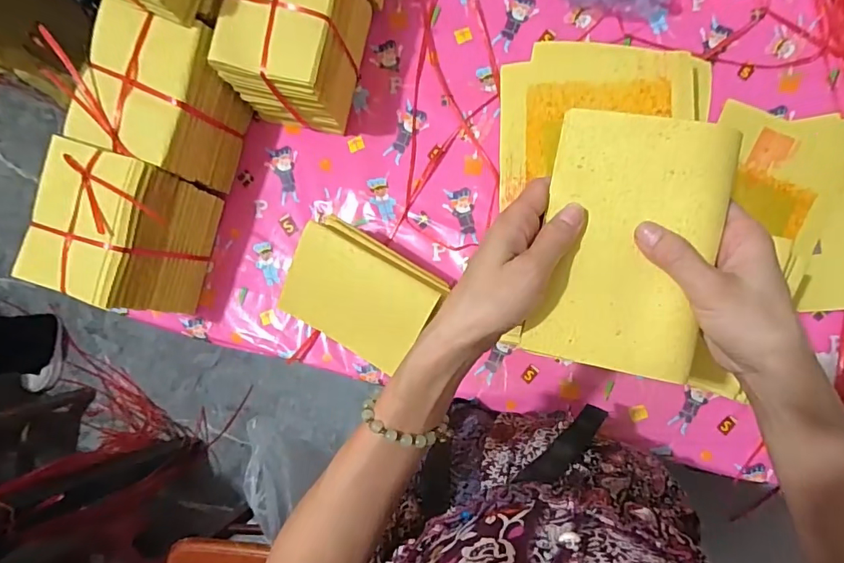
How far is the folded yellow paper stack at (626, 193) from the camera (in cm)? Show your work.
Opposite edges: (654, 116), (604, 369)
Actual size ≈ 16.4 cm
Apparent size = √((654 - 604)² + (369 - 116)²) = 258 px
Focal length ≈ 490 px
Distance = focal length × actual size / apparent size = 490 × 16.4 / 258 = 31.1 cm
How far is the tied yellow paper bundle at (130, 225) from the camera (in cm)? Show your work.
Opposite edges: (32, 207), (209, 262)
Actual size ≈ 22.3 cm
Apparent size = √((209 - 32)² + (262 - 207)²) = 185 px
Distance = focal length × actual size / apparent size = 490 × 22.3 / 185 = 59.1 cm
